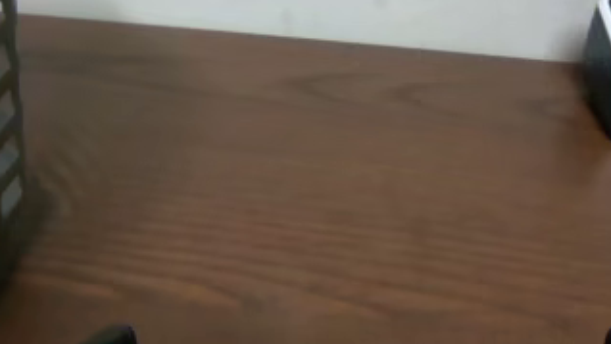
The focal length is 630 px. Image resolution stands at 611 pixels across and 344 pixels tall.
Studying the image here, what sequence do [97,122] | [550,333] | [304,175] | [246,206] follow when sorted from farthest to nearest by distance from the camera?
[97,122] > [304,175] > [246,206] > [550,333]

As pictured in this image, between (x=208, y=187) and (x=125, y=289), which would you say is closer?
(x=125, y=289)

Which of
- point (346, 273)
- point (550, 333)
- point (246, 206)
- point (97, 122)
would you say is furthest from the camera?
point (97, 122)

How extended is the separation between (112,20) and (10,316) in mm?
371

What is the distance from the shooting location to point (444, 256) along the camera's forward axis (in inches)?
14.10

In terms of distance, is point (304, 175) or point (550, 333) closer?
point (550, 333)

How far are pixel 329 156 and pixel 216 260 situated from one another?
0.408 ft

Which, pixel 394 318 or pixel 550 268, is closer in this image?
pixel 394 318

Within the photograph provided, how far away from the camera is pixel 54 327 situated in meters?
0.31

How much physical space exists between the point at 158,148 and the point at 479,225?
219mm

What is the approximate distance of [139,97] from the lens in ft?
1.60

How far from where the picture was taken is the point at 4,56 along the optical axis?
278 mm

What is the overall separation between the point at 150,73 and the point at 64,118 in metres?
0.09

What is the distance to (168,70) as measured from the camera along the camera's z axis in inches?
20.80

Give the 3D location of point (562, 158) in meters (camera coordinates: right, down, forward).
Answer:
(0.191, -0.010, 0.449)

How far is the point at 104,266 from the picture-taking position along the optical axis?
0.34 meters

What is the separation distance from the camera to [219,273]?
1.118ft

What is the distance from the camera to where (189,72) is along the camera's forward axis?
530 mm

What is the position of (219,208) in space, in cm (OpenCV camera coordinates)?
(-5.0, 2.2, 38.5)

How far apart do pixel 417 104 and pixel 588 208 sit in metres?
0.16

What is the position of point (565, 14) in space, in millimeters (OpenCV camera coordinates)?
(245, -148, 561)

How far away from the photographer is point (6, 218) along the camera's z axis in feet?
1.01

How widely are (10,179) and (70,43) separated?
292 mm
